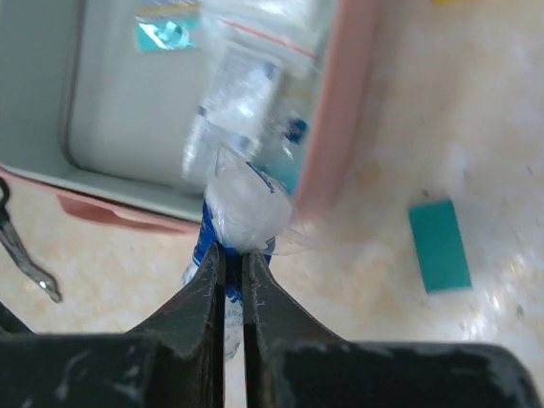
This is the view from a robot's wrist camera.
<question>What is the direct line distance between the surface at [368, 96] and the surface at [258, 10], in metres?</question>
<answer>approx. 0.088 metres</answer>
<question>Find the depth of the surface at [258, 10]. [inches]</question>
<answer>approx. 9.9 inches</answer>
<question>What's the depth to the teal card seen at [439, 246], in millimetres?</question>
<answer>approx. 237 millimetres</answer>
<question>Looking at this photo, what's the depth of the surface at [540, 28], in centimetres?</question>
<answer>approx. 23.7 centimetres</answer>
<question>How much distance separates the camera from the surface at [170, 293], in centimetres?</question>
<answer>approx. 32.8 centimetres</answer>
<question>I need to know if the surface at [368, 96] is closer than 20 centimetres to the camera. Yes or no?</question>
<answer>no</answer>
